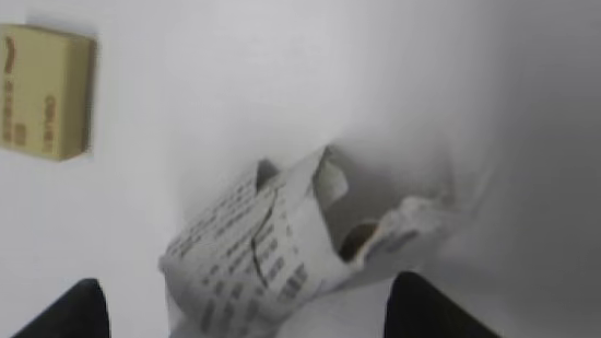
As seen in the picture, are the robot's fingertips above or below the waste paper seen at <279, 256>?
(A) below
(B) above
(A) below

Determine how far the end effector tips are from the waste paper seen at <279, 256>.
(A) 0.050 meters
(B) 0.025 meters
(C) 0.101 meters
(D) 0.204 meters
(B) 0.025 meters

